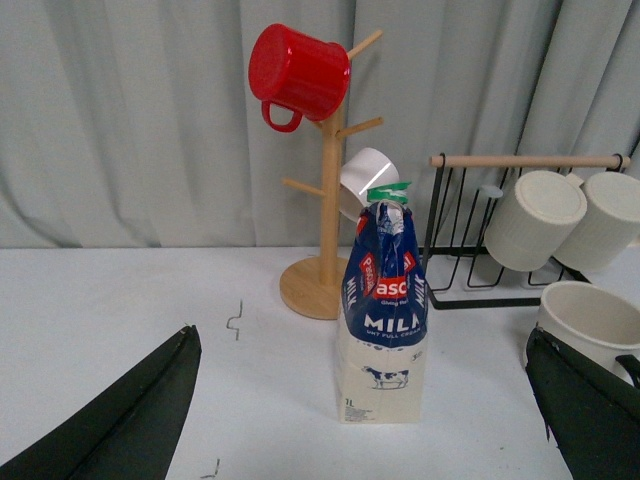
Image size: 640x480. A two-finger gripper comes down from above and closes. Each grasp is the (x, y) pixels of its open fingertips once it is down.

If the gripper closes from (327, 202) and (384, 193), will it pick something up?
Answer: No

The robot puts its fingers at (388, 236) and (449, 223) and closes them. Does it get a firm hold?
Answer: No

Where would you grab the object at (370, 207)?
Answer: [[338, 241], [434, 224]]

